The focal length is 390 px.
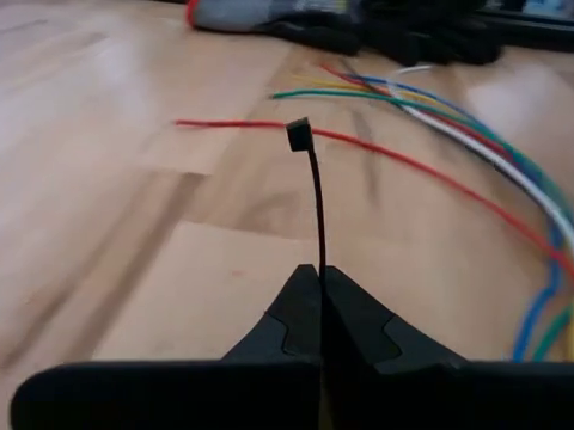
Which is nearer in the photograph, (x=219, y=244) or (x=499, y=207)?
(x=219, y=244)

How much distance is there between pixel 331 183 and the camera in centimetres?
16.7

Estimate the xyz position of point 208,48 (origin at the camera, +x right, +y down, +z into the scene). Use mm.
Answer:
(-62, -132, 306)

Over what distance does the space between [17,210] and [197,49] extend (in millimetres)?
213

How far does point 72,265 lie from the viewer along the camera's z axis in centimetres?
11.8

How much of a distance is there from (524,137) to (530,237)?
0.327 feet

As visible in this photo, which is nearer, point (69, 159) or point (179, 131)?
point (69, 159)

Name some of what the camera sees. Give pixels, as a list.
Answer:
- ziptie (319,206)

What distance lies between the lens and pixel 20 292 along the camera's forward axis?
0.356 feet

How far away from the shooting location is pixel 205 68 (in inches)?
10.64

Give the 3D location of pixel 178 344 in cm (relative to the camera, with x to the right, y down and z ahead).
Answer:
(-2.8, 3.4, 10.0)

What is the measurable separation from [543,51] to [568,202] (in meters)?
0.305

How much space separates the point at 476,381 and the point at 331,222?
111 millimetres

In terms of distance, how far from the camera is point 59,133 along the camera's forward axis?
0.597 ft

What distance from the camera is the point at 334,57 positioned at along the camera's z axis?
1.013ft

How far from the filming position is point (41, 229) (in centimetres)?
12.9

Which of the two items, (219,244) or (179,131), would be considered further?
(179,131)

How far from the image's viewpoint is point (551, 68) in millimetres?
345
